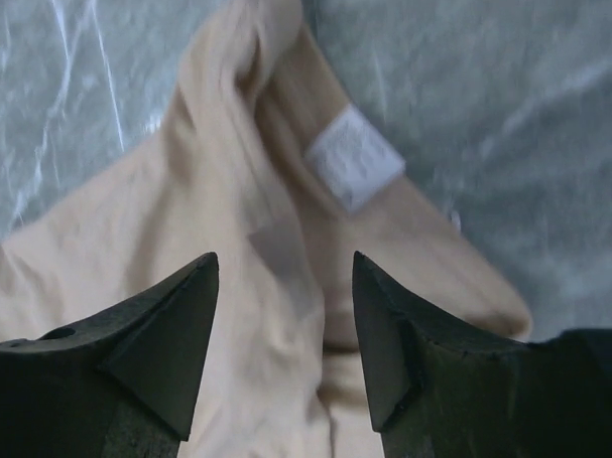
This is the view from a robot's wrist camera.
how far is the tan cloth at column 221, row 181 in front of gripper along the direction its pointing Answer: 3.1 centimeters
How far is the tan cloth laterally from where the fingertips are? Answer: left: 2.6 centimeters
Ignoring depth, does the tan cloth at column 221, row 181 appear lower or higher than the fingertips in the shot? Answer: higher
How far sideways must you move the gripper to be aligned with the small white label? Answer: right: 2.7 centimeters
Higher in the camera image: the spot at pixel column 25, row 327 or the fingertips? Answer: the fingertips
